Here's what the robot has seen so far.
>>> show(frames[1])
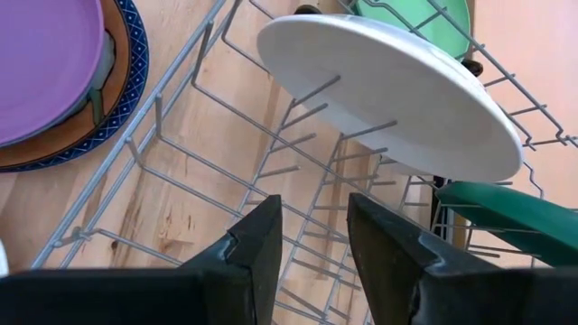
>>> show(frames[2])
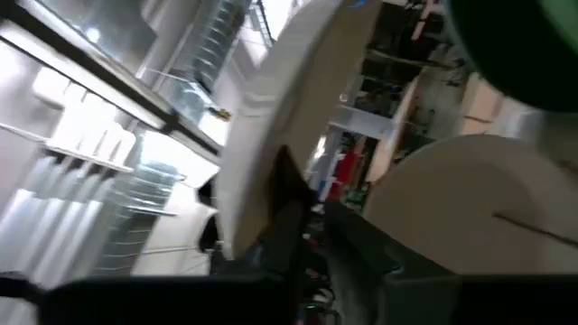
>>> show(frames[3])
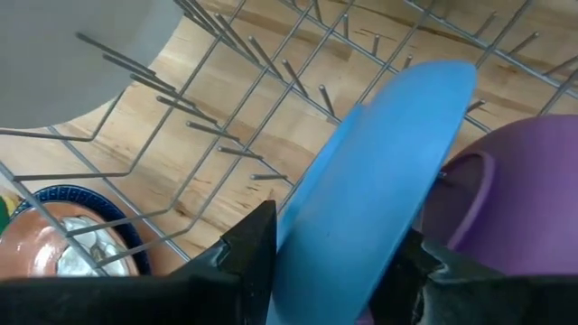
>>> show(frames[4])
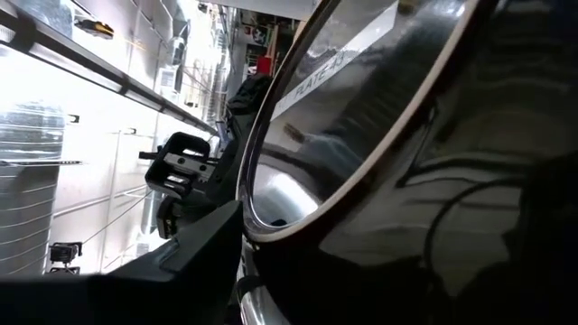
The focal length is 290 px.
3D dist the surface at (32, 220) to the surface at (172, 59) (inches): 121.2
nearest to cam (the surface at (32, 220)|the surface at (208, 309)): surface at (208, 309)
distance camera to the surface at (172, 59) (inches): 178.4
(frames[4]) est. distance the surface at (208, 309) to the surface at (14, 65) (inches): 105.4
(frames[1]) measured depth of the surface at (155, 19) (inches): 13.3
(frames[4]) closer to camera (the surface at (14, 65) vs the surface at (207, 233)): surface at (207, 233)
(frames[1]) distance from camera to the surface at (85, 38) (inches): 9.6
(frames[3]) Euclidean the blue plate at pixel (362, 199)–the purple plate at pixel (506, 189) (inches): 3.1
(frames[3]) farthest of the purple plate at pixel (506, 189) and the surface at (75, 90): surface at (75, 90)
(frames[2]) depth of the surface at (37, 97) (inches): 70.9
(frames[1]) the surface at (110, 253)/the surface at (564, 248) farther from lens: surface at (110, 253)
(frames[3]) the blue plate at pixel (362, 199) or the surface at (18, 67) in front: blue plate at pixel (362, 199)
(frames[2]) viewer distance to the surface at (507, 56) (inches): 9.9
